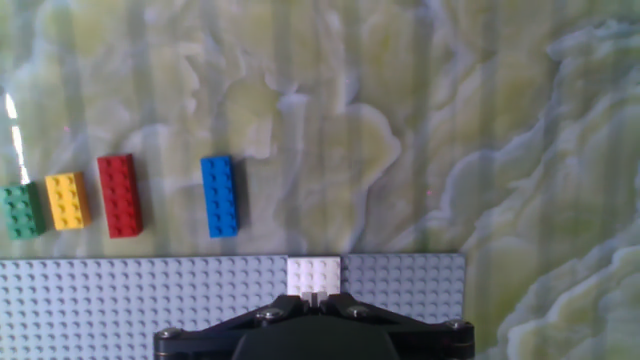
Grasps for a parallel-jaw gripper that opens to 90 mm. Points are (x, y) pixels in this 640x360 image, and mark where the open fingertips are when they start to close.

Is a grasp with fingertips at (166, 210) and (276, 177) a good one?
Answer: Yes

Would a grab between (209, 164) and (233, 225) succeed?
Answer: No

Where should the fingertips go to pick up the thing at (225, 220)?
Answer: [[188, 197], [254, 192]]

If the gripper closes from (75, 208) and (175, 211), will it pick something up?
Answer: No

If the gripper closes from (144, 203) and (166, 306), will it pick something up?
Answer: No

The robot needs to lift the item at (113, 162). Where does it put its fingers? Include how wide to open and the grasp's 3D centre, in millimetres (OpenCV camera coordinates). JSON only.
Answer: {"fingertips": [[120, 255], [122, 129]], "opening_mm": 76, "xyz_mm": [-118, 11, 266]}

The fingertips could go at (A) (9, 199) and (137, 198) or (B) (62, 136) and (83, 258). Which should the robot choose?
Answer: B

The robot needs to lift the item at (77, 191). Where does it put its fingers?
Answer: [[61, 153], [79, 243]]

